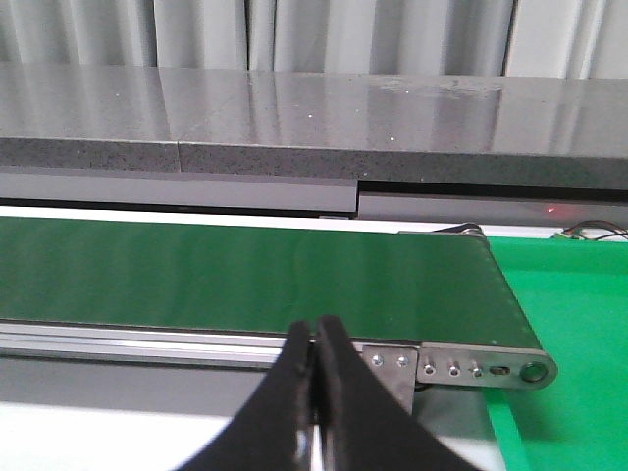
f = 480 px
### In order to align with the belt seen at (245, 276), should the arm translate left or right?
left

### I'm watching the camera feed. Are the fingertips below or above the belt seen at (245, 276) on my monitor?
below

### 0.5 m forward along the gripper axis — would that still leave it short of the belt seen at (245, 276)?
no

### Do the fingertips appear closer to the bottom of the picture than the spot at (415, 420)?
no

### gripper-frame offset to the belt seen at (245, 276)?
left by 0.053 m, down by 0.092 m and forward by 0.225 m

